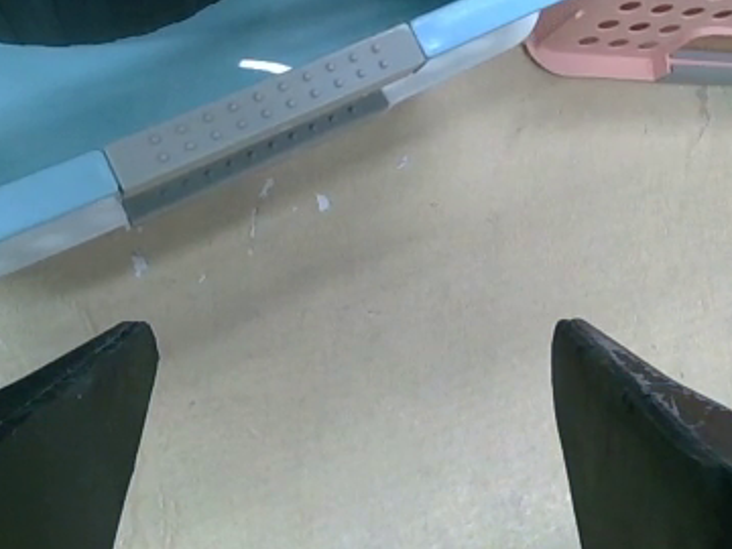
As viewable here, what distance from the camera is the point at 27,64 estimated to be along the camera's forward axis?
25.2 centimetres

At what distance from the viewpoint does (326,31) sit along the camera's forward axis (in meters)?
0.278

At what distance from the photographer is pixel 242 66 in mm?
269

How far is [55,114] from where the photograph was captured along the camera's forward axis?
25.3cm

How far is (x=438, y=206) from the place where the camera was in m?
0.317

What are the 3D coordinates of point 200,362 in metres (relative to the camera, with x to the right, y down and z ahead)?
(-0.059, 0.031, 0.289)

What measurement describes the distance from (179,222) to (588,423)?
0.659 ft

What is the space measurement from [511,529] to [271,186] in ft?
0.531

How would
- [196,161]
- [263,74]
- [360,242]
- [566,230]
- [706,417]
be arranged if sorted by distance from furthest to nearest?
1. [566,230]
2. [360,242]
3. [263,74]
4. [196,161]
5. [706,417]

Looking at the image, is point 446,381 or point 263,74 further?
point 446,381

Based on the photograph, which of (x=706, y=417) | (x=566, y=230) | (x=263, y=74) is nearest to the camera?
(x=706, y=417)

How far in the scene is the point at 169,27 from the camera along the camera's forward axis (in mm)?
263

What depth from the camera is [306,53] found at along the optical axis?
0.275m

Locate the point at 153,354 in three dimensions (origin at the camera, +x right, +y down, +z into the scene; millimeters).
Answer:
(-40, 15, 153)

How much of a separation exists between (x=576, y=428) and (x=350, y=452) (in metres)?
0.179

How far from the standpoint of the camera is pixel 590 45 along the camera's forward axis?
32.9 centimetres

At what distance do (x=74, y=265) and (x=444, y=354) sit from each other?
0.141m

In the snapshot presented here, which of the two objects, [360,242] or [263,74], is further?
[360,242]

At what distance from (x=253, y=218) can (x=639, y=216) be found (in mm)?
168

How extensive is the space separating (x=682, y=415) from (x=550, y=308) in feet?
0.764

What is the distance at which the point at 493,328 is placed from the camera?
1.046ft

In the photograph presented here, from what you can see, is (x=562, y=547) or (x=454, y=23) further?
(x=562, y=547)

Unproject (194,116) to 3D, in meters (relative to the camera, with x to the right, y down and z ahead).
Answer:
(-0.038, -0.035, 0.176)
